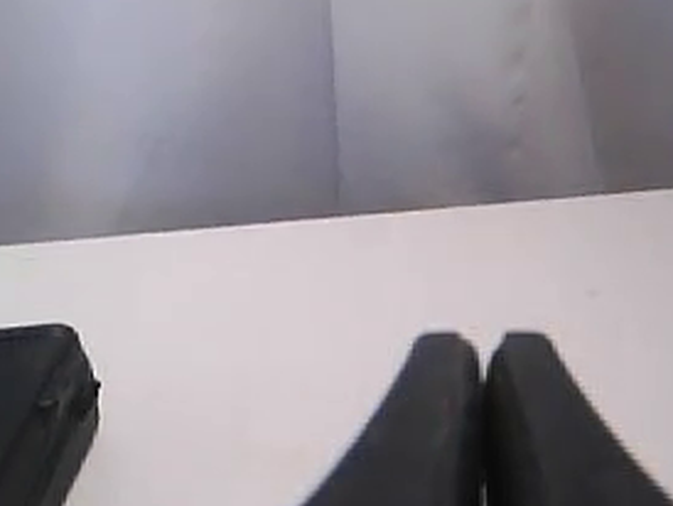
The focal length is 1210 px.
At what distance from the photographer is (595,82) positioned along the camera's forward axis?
837 millimetres

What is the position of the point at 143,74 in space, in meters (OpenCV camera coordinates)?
(-0.134, -0.125, 0.858)

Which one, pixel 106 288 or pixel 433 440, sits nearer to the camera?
pixel 433 440

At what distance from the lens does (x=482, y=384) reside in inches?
4.11

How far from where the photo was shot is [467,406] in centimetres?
10.0

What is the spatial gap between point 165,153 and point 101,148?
0.05 metres

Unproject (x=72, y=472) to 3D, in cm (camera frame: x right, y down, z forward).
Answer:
(-11.1, 9.3, 54.3)

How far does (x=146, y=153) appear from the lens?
0.88 metres

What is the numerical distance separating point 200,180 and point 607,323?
1.240ft

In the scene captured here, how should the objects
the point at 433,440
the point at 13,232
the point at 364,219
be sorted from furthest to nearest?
the point at 13,232, the point at 364,219, the point at 433,440

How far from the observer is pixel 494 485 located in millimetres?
100

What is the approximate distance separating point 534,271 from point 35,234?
0.42 m

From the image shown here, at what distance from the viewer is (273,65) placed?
84.1 centimetres

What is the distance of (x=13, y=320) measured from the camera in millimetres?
687

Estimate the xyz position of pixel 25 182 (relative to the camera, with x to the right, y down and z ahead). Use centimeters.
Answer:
(-22.3, -5.2, 90.6)

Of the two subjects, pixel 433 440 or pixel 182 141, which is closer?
pixel 433 440

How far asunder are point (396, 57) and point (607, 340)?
301 mm

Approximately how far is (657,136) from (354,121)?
0.22 m

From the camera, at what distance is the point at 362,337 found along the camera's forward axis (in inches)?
24.36

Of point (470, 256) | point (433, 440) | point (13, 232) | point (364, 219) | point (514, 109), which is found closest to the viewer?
point (433, 440)

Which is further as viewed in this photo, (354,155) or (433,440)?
(354,155)

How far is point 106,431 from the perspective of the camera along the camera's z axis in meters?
0.58

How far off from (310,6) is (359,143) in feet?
0.34
